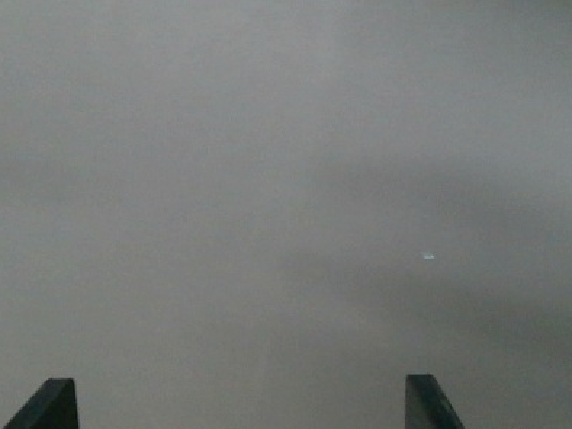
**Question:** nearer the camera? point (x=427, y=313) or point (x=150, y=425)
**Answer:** Point (x=427, y=313).

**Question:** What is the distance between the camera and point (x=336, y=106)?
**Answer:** 0.49 m.

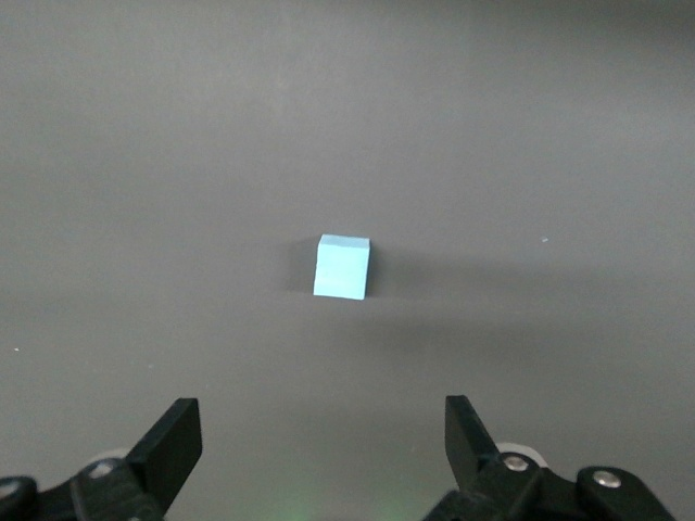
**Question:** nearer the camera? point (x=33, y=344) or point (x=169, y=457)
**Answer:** Point (x=169, y=457).

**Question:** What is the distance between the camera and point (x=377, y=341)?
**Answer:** 0.56 m.

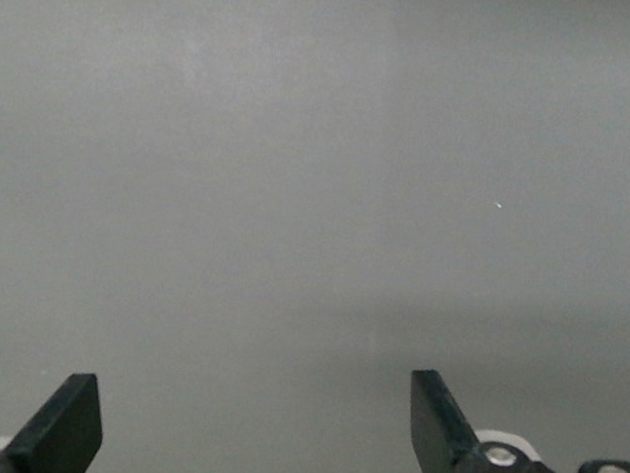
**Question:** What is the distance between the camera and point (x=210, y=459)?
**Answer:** 0.63 m.

